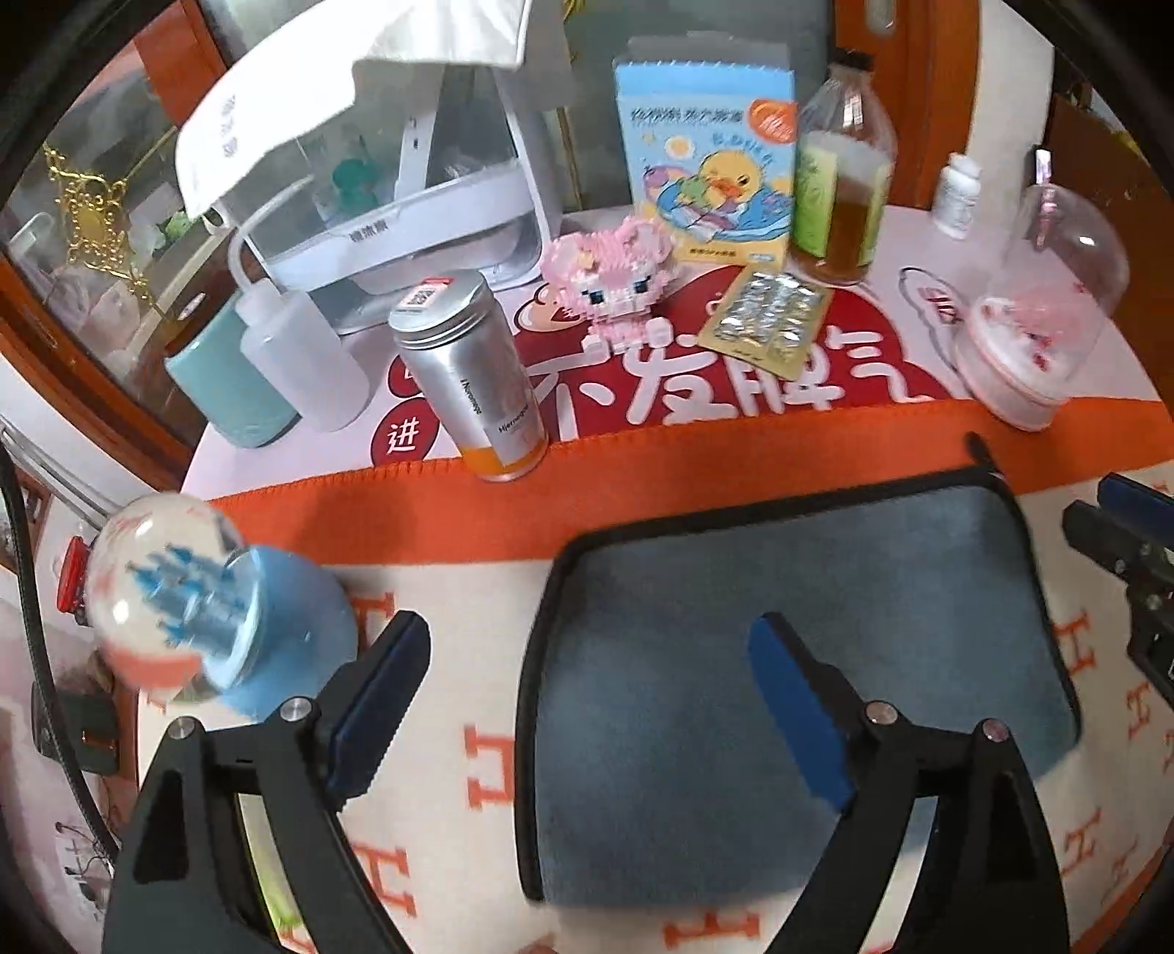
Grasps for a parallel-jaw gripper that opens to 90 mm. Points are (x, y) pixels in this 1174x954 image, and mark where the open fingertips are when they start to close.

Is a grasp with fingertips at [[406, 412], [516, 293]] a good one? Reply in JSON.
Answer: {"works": true}

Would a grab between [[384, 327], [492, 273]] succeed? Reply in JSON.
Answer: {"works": false, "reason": "misses"}

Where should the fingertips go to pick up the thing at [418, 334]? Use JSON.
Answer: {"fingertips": [[393, 387], [528, 315]]}

